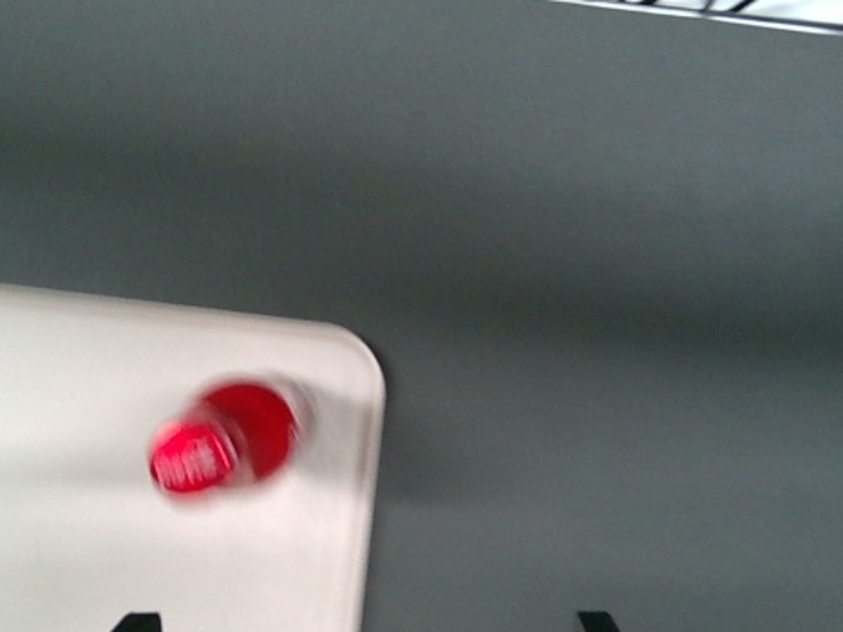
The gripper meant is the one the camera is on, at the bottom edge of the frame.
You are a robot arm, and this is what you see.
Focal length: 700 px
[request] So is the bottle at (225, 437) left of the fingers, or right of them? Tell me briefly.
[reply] Going by the photo, left.
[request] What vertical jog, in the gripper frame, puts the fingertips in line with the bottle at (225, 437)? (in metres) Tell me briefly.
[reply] About 0.012 meters up.
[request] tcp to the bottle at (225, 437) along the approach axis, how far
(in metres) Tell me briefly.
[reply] 0.150 meters ahead.
